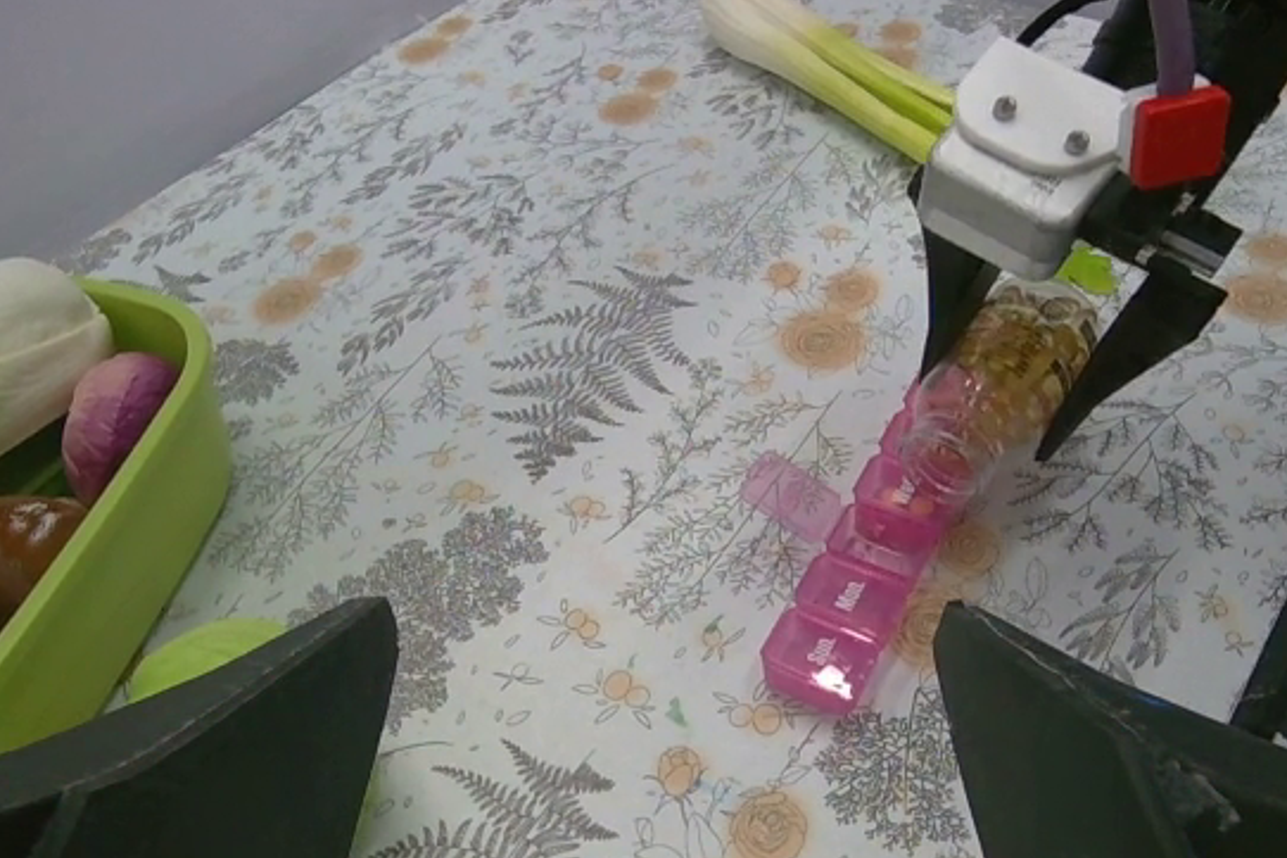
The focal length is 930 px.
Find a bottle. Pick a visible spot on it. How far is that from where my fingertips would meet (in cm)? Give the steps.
Where the fingertips would meet: at (666, 625), depth: about 14.9 cm
Bottle: at (986, 402), depth: about 34.7 cm
Forward = object depth - fingertip depth = 34.7 - 14.9 = 19.8 cm
Right of the fingertips: about 11.8 cm
Down from the fingertips: about -5.9 cm
Straight-line distance = sqrt(forward^2 + right^2 + down^2) = sqrt(19.8^2 + 11.8^2 + (-5.9)^2) = 23.8 cm
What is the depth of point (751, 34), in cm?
61.8
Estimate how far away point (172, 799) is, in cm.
8.5
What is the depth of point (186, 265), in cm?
57.9
